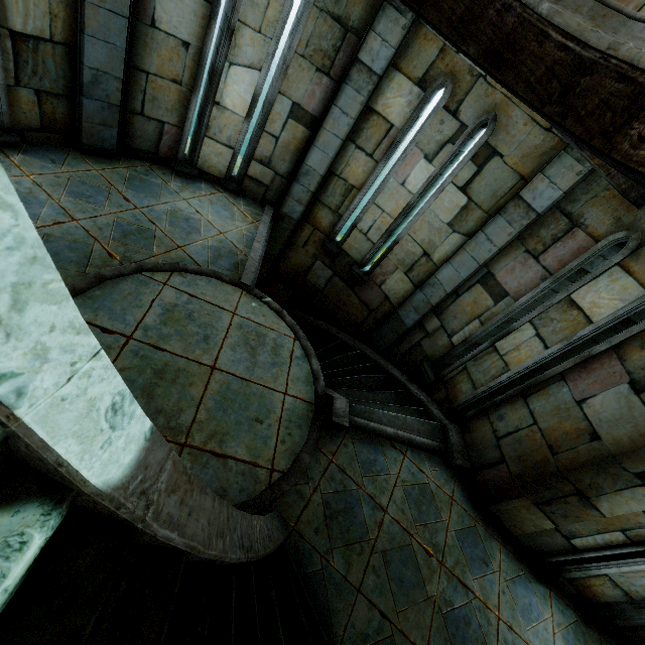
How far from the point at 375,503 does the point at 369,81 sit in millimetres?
6365

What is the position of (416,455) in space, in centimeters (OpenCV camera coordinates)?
(145, 204, 497)

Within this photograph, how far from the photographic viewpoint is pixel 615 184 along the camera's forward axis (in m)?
3.49

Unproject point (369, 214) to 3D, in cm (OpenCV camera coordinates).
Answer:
(97, -223, 665)

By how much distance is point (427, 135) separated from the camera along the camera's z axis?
5.57 meters

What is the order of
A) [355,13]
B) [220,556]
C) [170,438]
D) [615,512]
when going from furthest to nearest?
[355,13] → [615,512] → [170,438] → [220,556]

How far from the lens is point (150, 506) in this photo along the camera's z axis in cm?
118

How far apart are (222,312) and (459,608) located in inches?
188

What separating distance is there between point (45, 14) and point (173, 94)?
5.37 feet

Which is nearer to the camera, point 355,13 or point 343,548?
point 343,548

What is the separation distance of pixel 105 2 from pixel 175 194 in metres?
2.45

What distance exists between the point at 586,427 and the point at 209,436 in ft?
14.7

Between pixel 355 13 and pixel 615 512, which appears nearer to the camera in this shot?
pixel 615 512

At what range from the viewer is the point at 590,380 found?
13.4ft

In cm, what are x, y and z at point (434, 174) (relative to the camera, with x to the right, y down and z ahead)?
(200, -263, 575)

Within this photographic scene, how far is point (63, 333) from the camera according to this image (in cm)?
84

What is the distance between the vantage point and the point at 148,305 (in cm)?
417

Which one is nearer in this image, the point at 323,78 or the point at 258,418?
the point at 258,418

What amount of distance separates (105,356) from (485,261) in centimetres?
580

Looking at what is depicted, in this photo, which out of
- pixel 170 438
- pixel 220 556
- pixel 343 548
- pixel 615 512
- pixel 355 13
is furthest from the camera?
pixel 355 13

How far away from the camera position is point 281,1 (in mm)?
4707

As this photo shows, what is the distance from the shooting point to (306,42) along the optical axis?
16.7 feet

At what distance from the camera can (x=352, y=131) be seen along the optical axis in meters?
5.85
